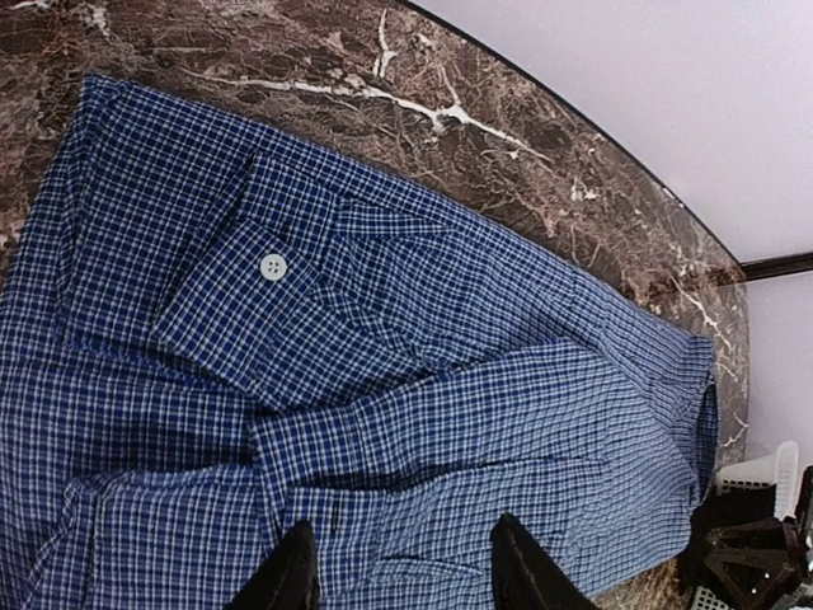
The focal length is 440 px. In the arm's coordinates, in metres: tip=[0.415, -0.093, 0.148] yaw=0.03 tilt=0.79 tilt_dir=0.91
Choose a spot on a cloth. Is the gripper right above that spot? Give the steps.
Cloth: at (408, 380)
Where the gripper would land: (270, 458)
Error right in the picture ≈ 0.078 m
Error up in the picture ≈ 0.037 m
Picture right, in the arm's axes = (cos(yaw), sin(yaw)) = (cos(0.03), sin(0.03)) = (1.000, 0.030)
Picture up, in the arm's axes = (-sin(yaw), cos(yaw)) = (-0.030, 1.000)
Move = error right × picture right + error up × picture up = 0.078 × (1.000, 0.030) + 0.037 × (-0.030, 1.000) = (0.077, 0.039) m
Target = tip + move = (0.415, -0.093) + (0.077, 0.039) = (0.492, -0.054) m
Distance to move = √(0.077² + 0.039²) = 0.086 m
Lined up (within 0.02 m)? 0.086 ≥ 0.02, so no
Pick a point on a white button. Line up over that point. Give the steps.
White button: at (272, 266)
Where the gripper would land: (270, 458)
Error right in the picture ≈ -0.001 m
Error up in the picture ≈ 0.090 m
Picture right, in the arm's axes = (cos(yaw), sin(yaw)) = (cos(0.03), sin(0.03)) = (1.000, 0.030)
Picture up, in the arm's axes = (-sin(yaw), cos(yaw)) = (-0.030, 1.000)
Move = error right × picture right + error up × picture up = -0.001 × (1.000, 0.030) + 0.090 × (-0.030, 1.000) = (-0.004, 0.090) m
Target = tip + move = (0.415, -0.093) + (-0.004, 0.090) = (0.411, -0.003) m
Distance to move = √((-0.004)² + 0.090²) = 0.090 m
Lined up before the move (within 0.02 m)? 0.090 ≥ 0.02, so no
